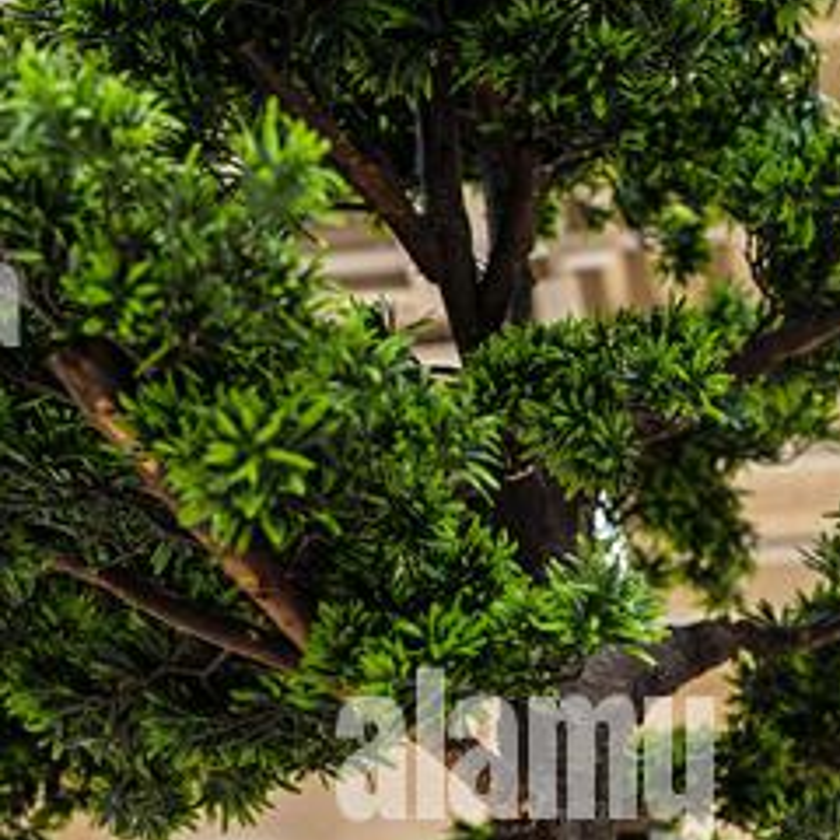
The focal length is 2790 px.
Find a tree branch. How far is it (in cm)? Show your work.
Location: (239, 565)
Endpoints: (61, 351), (306, 642)
Span in the image = sqrt((306 - 61)**2 + (642 - 351)**2) = 380 px
True span ~ 24.5 cm
Distance = focal length * true span / span in the image = 2790 * 24.5 / 380 = 179.9 cm
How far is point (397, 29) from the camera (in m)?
2.089
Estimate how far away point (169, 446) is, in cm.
176.8
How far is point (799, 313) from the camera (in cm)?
233.1
